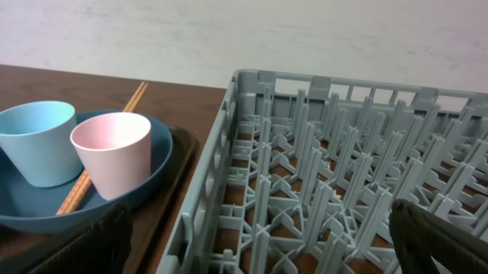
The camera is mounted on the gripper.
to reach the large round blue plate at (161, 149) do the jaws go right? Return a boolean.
false
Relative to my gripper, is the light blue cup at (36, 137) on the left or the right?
left
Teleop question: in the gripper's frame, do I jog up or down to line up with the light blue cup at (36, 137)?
down
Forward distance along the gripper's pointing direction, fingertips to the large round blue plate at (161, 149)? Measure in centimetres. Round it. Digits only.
23
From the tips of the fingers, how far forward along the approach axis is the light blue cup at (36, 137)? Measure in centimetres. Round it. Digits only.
16
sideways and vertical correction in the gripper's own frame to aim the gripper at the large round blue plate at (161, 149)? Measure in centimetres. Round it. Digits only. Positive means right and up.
(-13, -10)
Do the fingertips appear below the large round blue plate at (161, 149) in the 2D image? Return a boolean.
true
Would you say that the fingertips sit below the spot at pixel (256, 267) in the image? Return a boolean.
false
